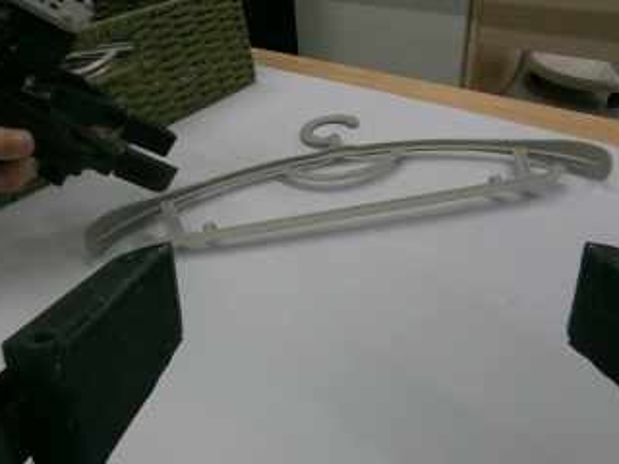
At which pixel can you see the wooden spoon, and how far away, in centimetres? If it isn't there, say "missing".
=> missing
how much deeper in the frame is the spot at (354, 200) than the spot at (513, 360)
I need it in centimetres.
=> 12.6 cm
basket visible? Reply YES or NO.
=> YES
